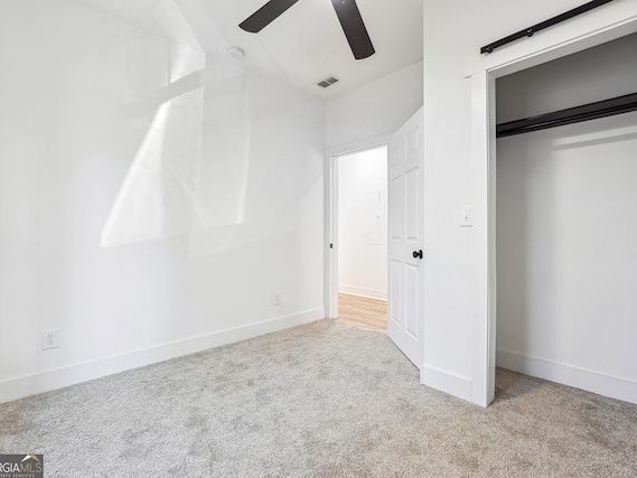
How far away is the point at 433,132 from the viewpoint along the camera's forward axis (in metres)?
2.16

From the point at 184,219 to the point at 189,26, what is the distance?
153 centimetres

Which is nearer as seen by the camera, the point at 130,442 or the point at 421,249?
the point at 130,442

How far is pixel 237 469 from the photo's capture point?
57.1 inches

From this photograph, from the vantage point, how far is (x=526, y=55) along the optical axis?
176 centimetres

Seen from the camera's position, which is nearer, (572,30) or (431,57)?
(572,30)

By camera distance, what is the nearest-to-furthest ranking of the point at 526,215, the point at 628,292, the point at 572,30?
the point at 572,30 → the point at 628,292 → the point at 526,215

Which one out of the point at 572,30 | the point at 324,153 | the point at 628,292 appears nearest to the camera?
the point at 572,30

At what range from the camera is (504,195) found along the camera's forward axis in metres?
2.44

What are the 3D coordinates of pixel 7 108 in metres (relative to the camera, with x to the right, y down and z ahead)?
(-1.93, -0.82, 2.10)

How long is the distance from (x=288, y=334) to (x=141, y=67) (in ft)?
8.80

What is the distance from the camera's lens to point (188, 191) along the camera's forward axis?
2.87 meters

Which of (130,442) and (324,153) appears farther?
(324,153)

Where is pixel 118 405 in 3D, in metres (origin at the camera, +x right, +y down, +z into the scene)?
(-1.21, 1.01, 2.01)

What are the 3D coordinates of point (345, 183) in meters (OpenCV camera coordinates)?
(0.47, -0.96, 5.60)

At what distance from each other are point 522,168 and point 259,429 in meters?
2.46

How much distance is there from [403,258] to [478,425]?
4.58 ft

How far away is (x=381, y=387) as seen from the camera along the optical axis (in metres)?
2.18

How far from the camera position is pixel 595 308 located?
81.8 inches

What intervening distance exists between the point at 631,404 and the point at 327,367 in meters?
1.92

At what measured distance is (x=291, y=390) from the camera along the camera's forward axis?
217 cm

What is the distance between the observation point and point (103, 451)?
1.59m

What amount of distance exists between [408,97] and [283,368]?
2683 mm
